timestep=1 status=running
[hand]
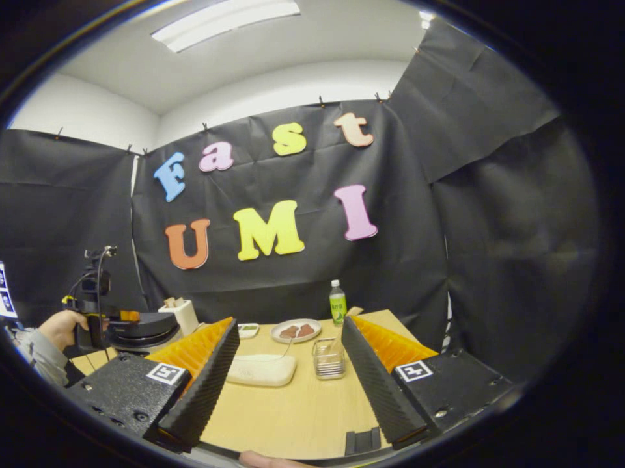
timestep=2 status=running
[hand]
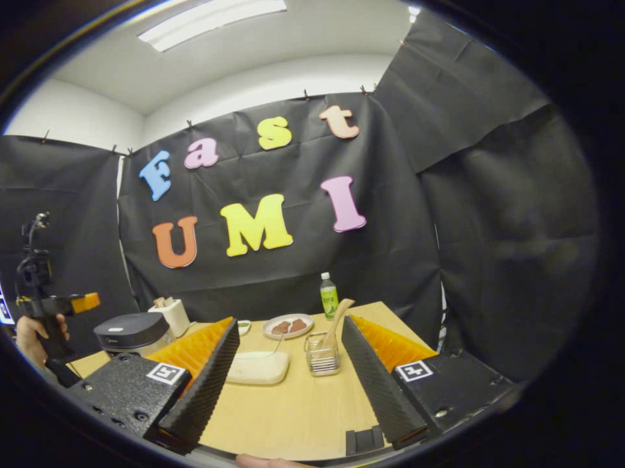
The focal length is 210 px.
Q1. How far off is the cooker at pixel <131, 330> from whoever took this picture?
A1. approximately 317 millimetres

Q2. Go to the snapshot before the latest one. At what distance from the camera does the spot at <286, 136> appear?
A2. approximately 1125 millimetres

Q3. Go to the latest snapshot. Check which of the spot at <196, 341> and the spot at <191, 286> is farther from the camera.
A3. the spot at <191, 286>

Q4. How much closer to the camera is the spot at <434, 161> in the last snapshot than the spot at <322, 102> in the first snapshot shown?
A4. 309 millimetres

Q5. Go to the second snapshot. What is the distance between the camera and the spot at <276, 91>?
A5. approximately 1245 millimetres

